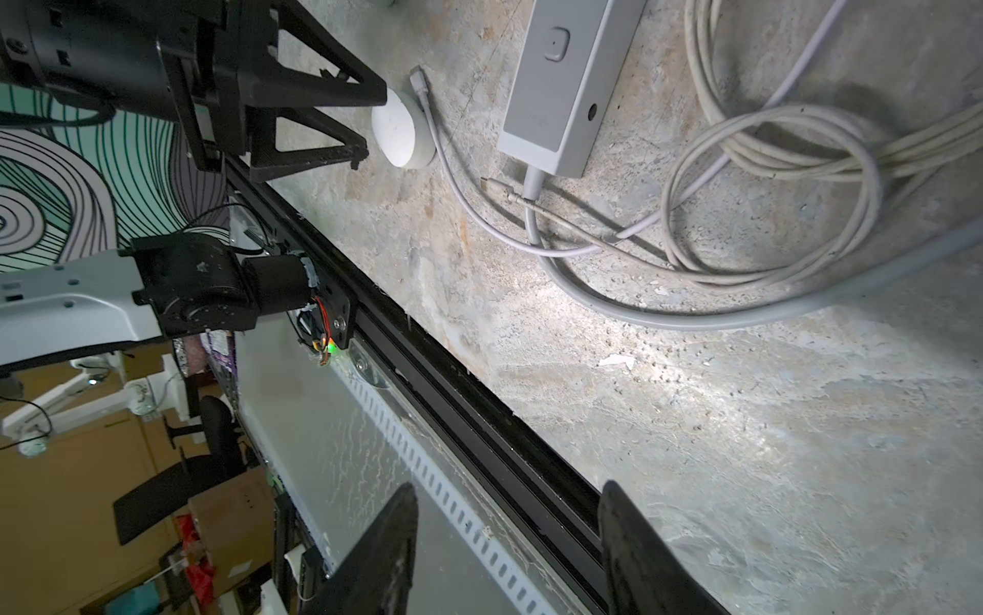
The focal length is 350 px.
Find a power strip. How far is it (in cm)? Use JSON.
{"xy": [578, 35], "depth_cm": 16.0}
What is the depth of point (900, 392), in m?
0.138
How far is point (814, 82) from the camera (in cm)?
13.8
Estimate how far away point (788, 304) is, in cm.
15.2
